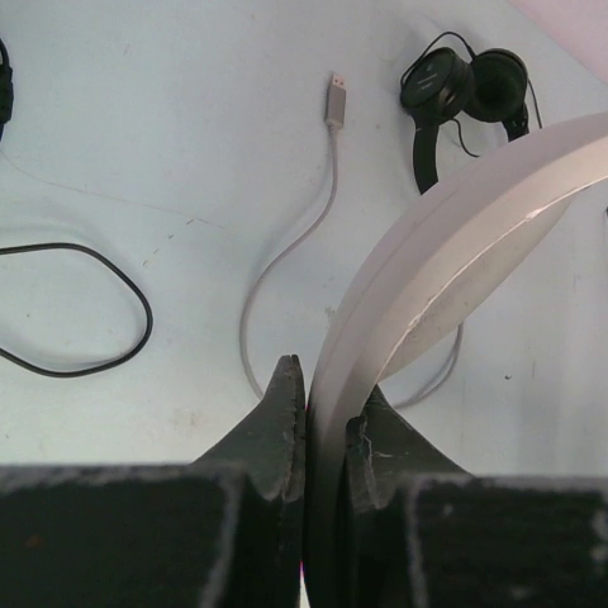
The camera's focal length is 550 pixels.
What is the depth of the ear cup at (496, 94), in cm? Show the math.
Actual size ≈ 6.9 cm
Edges: (493, 121), (502, 50)
Apparent size = √((502 - 493)² + (121 - 50)²) = 72 px
Distance from the camera = focal length × actual size / apparent size = 550 × 6.9 / 72 = 52.7 cm
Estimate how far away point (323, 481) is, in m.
0.099
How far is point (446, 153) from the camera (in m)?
0.561
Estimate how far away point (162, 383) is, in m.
0.375
